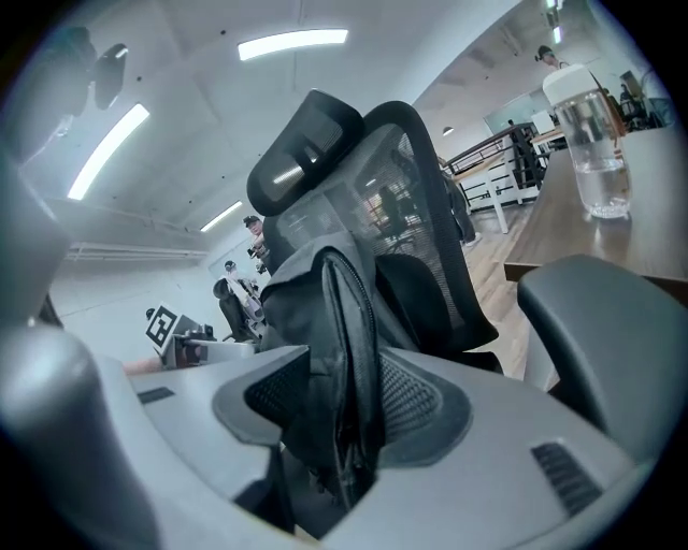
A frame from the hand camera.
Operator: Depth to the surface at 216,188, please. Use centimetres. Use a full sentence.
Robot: The surface at 216,188 has a depth from the camera of 332.7 cm.
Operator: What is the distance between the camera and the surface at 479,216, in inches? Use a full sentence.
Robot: From the viewpoint of this photo, the surface at 479,216 is 76.3 in away.
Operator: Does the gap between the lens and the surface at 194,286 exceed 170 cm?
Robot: yes
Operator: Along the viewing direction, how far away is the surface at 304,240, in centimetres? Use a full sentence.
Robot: In this image, the depth of the surface at 304,240 is roughly 42.2 cm.
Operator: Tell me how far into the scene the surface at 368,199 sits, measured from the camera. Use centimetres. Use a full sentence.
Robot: Relative to the camera, the surface at 368,199 sits at a depth of 30.4 cm.
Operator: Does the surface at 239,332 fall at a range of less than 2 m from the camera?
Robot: yes
